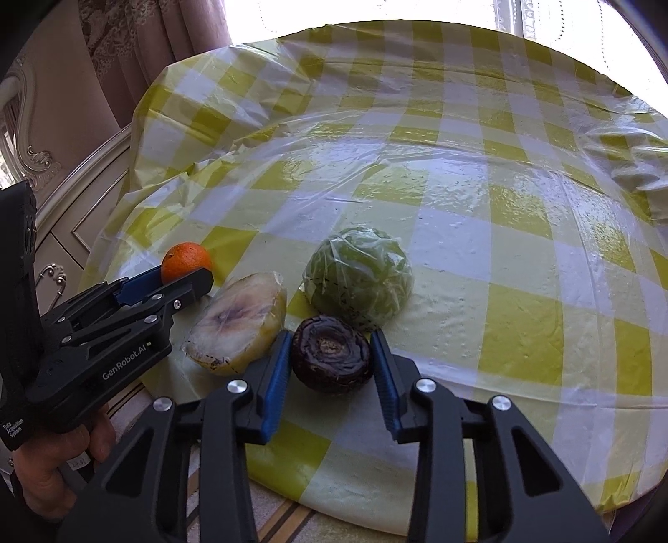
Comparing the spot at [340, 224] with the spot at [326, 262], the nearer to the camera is the spot at [326, 262].
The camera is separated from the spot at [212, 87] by 30.0 centimetres.
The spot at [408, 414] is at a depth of 6.9 centimetres.
